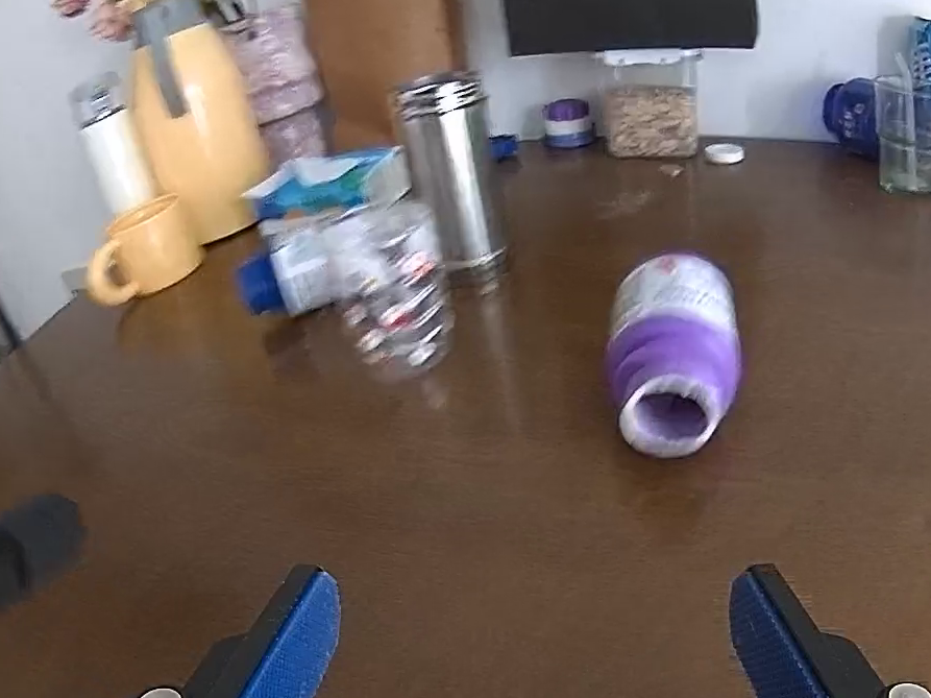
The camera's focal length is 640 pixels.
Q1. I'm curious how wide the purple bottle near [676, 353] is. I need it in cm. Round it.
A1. ~6 centimeters

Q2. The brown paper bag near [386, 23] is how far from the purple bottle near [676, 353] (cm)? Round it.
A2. ~62 centimeters

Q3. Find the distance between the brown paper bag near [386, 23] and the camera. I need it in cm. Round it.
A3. ~65 centimeters

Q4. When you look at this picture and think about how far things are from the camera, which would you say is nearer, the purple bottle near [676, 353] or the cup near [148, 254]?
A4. The purple bottle

